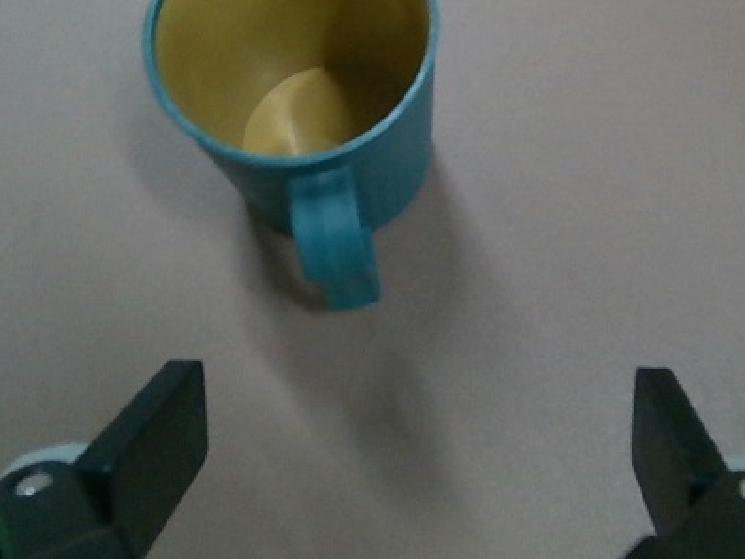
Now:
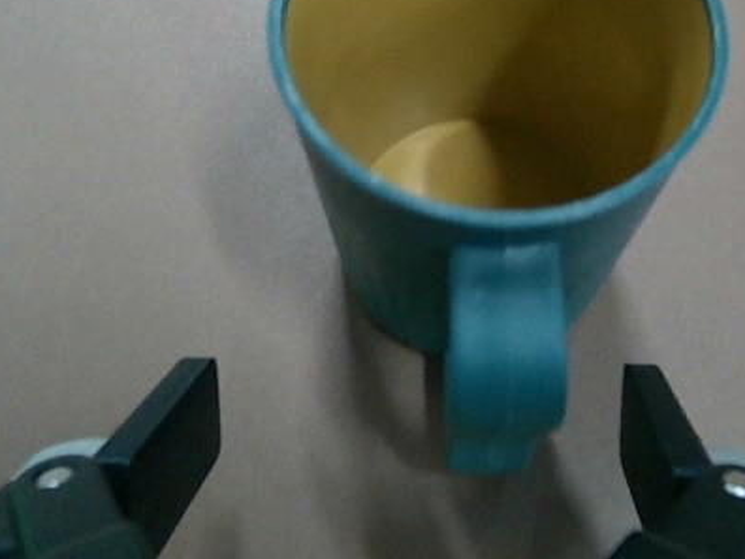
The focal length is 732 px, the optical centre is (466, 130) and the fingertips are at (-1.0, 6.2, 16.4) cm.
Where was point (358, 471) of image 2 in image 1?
[279, 324]
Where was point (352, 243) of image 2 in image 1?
[235, 183]
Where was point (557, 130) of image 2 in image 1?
[382, 61]
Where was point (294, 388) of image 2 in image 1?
[225, 281]
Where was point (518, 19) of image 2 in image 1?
out of view
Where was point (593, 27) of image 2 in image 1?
out of view
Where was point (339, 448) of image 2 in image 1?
[263, 313]
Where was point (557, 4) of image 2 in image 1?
out of view
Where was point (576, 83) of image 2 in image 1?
[380, 30]
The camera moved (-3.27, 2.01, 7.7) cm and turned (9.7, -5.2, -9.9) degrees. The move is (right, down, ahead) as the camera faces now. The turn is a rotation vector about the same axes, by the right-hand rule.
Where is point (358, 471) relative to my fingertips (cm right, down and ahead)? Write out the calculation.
Match in image 1: (279, 324)
Lens distortion: small
With the camera's turn undone = (279, 324) rotated by (-9.7, 5.2, 9.9) degrees = (297, 426)
Parallax in x = 297 - 358 = -61 px
Pixels from centre = 297 - 466 = -169 px
Depth = (focal length × move right - pixels from centre × move ahead) / parallax = (732 × (-3.27) - (-169) × 7.7) / (-61) = (-2393.64 - (-1301.3)) / (-61) = -1092.34 / (-61) = 17.9 cm
Right of the camera = (x - centre x) × depth / focal length = (358 - 466) × 17.9 / 732 = -2.6 cm
Down from the camera = (y - centre y) × depth / focal length = (471 - 130) × 17.9 / 732 = 8.3 cm
Offset = (right, down, depth) - fingertips = (-2.6, 8.3, 17.9) - (-1.0, 6.2, 16.4) = (-1.6, 2.1, 1.5) cm
Between the fingers? no
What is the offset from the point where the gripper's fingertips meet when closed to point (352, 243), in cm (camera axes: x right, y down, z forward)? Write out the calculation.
Match in image 1: (235, 183)
Lens distortion: small
With the camera's turn undone = (235, 183) rotated by (-9.7, 5.2, 9.9) degrees = (286, 272)
Parallax in x = 286 - 352 = -66 px
Pixels from centre = 286 - 466 = -180 px
Depth = (focal length × move right - pixels from centre × move ahead) / parallax = (732 × (-3.27) - (-180) × 7.7) / (-66) = (-2393.64 - (-1386)) / (-66) = -1007.64 / (-66) = 15.3 cm
Right of the camera = (x - centre x) × depth / focal length = (352 - 466) × 15.3 / 732 = -2.4 cm
Down from the camera = (y - centre y) × depth / focal length = (243 - 130) × 15.3 / 732 = 2.4 cm
Offset = (right, down, depth) - fingertips = (-2.4, 2.4, 15.3) - (-1.0, 6.2, 16.4) = (-1.4, -3.8, -1.1) cm
Between the fingers? no
